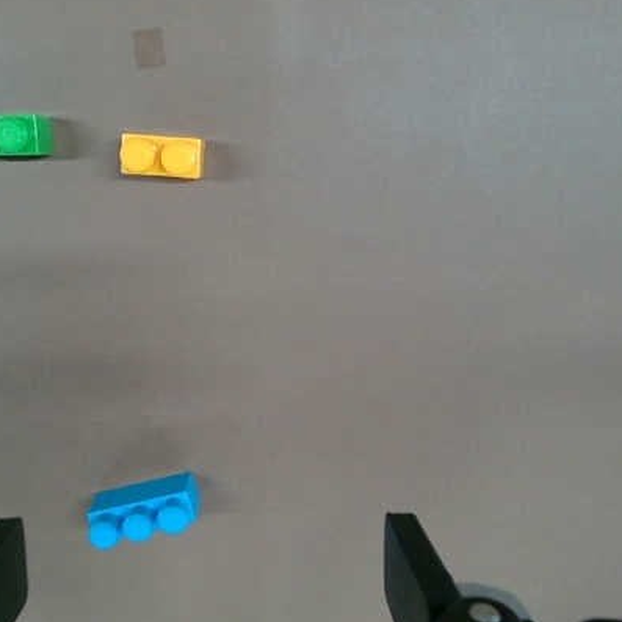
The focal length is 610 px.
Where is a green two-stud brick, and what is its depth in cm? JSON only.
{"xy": [2, 137], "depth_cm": 45.5}
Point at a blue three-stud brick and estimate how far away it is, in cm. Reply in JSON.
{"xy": [143, 509], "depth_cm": 54.8}
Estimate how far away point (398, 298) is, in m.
0.540
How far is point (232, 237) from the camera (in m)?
0.528
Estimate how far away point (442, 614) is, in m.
0.112
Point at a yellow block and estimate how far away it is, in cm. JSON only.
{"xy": [162, 157], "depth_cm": 47.2}
